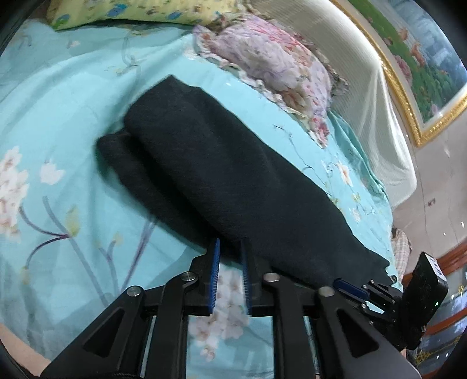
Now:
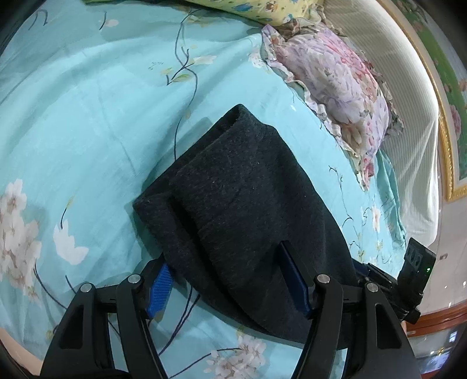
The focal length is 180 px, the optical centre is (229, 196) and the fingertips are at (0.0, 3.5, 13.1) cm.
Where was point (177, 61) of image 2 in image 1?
[124, 64]
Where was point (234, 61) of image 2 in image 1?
[169, 56]
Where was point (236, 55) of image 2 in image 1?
[169, 51]
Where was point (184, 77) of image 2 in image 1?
[129, 69]
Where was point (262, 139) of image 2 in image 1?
[187, 92]
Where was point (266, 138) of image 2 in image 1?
[192, 92]
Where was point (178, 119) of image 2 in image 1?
[128, 93]
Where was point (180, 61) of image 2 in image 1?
[126, 63]
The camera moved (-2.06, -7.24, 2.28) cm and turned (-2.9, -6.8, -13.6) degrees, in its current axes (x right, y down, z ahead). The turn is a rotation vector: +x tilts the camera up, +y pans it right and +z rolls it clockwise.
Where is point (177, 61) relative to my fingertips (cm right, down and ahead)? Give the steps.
Match in image 1: (124, 64)
Lens distortion: too large to triangulate
Depth ≈ 13.7 cm
Right of the camera ≈ -5.1 cm
Down from the camera ≈ -13.4 cm
Offset = (right, down, depth) − fingertips = (-5.1, -13.4, 13.7) − (0.0, 3.5, 13.1) = (-5.1, -16.9, 0.6) cm
Is that point where the fingertips would close? no
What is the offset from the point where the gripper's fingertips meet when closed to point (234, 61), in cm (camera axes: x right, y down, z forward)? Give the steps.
Match in image 1: (169, 56)
Lens distortion: too large to triangulate
Depth ≈ 16.9 cm
Right of the camera ≈ 0.6 cm
Down from the camera ≈ -15.9 cm
Offset = (right, down, depth) − fingertips = (0.6, -15.9, 16.9) − (0.0, 3.5, 13.1) = (0.6, -19.4, 3.8) cm
Is that point where the fingertips would close? no
